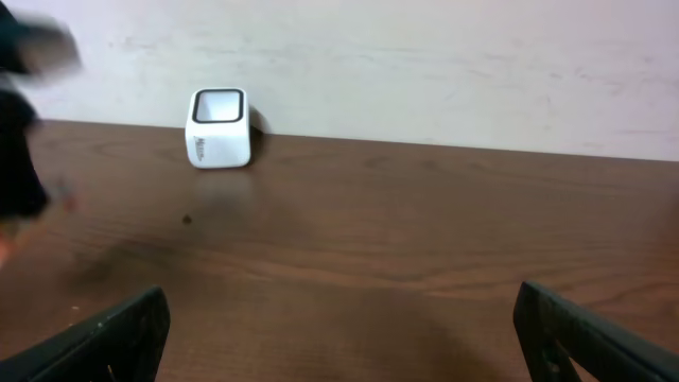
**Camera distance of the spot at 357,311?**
Close to 0.297 m.

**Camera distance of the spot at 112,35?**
Close to 0.560 m.

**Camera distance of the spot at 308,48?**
Close to 0.535 m.

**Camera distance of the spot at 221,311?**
Close to 0.293 m.

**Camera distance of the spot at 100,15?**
Close to 0.547 m.

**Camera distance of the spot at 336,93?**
Close to 0.566 m.

